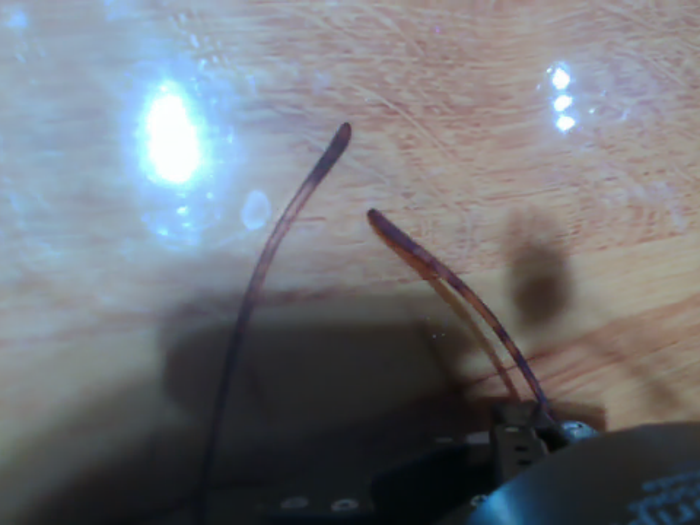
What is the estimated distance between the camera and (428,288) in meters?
0.22

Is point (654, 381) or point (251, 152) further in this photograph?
point (654, 381)

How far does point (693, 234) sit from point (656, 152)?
0.113 feet

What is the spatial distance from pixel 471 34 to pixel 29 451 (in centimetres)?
18.5

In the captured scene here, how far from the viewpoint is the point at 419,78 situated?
214 millimetres

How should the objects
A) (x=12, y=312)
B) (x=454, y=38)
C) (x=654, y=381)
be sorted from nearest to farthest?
(x=12, y=312) → (x=454, y=38) → (x=654, y=381)

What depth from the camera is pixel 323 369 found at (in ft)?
0.70

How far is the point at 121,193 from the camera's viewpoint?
19.7cm

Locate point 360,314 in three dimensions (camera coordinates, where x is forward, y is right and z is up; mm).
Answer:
(214, 4, -17)

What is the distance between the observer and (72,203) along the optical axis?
0.19 m

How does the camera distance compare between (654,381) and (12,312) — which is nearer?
(12,312)

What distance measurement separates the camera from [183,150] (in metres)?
0.20

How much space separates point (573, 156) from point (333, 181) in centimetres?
8.7

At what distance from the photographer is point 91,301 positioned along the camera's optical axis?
196 millimetres

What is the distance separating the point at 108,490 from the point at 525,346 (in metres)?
0.14

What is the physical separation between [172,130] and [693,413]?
0.696 feet

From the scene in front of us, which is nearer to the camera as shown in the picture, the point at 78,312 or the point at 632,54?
the point at 78,312

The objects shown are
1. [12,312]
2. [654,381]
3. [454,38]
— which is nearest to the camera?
[12,312]

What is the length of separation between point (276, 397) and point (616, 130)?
0.493 ft

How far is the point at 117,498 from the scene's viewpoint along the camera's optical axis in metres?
0.20

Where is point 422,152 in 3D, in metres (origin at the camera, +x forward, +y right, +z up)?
(0.216, 0.024, 0.036)

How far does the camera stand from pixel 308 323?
210mm

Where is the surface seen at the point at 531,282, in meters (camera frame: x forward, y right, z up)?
(0.227, 0.064, -0.007)
